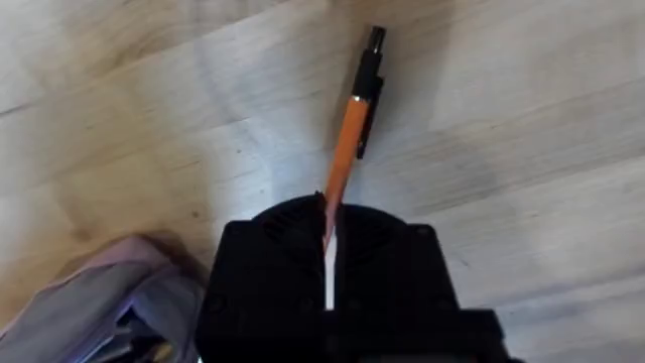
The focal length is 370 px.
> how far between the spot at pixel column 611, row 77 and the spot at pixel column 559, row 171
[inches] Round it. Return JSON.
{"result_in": 2}
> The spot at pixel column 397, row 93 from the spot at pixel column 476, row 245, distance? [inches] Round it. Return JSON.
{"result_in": 5}
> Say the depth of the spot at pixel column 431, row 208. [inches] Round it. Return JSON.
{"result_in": 9}
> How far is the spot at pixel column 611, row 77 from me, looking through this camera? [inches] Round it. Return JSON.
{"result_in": 7}
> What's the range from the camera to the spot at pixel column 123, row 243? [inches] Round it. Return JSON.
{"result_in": 9}
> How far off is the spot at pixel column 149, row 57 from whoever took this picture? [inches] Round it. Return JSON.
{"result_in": 8}
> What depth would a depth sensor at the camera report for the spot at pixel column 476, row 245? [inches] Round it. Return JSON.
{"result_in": 9}
